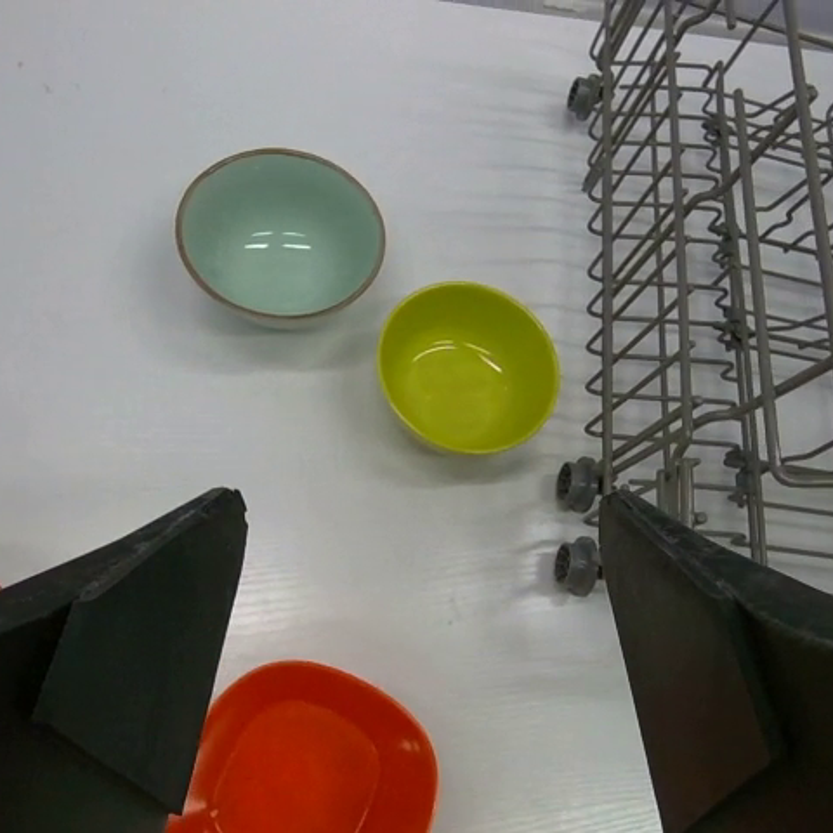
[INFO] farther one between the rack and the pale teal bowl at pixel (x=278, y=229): the rack
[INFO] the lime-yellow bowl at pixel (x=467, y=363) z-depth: 0.455 m
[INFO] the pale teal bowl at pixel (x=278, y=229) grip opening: 0.118 m
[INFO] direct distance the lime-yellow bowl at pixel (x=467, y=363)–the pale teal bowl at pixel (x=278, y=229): 0.150 m
